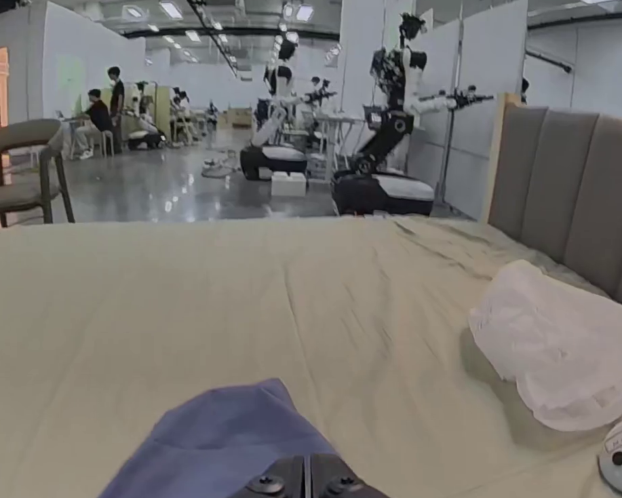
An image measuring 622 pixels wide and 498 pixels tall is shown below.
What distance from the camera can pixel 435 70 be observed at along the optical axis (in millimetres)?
3453

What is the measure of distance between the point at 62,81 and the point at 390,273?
7491 mm

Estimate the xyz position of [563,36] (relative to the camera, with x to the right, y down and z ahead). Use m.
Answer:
(5.484, -4.853, 6.567)

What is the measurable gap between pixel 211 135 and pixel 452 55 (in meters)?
4.861

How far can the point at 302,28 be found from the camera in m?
7.006

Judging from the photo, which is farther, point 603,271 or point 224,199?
point 224,199

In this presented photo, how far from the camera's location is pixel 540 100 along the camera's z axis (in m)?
7.506

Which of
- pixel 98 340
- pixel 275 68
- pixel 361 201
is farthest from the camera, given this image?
pixel 275 68

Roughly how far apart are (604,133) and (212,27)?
7.809 metres

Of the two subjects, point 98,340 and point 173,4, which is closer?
point 98,340

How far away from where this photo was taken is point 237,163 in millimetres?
4898

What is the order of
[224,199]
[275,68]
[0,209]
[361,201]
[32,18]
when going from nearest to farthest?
[0,209], [361,201], [224,199], [275,68], [32,18]

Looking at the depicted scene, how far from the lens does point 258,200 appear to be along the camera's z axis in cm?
327.1

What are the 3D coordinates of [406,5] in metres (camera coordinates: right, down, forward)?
(0.932, -2.458, 3.322)

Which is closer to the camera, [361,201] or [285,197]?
[361,201]

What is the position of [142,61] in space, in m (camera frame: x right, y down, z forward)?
(-3.320, -3.795, 6.694)

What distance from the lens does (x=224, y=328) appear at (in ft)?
1.502

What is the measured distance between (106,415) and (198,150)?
21.130ft

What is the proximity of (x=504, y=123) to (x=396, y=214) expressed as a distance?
1.608 meters

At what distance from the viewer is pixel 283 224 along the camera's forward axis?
90.1cm

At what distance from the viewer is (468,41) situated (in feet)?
9.341

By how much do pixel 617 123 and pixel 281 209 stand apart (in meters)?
2.563

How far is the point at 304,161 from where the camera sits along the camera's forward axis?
3.890 metres
